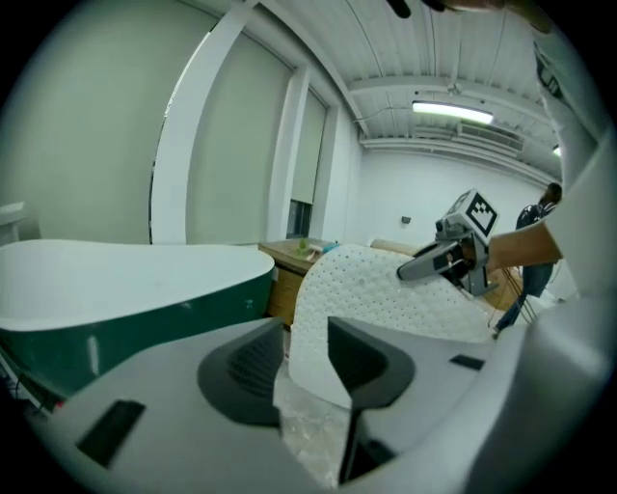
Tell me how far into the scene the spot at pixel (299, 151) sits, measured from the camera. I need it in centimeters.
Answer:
153.4cm
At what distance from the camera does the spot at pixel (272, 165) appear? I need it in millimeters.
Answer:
1294mm
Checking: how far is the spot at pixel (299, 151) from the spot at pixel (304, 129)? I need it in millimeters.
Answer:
305mm
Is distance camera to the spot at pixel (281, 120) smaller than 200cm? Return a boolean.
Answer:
true
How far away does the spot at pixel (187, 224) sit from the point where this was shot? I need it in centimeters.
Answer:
82.1cm
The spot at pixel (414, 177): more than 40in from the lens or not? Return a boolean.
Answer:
true
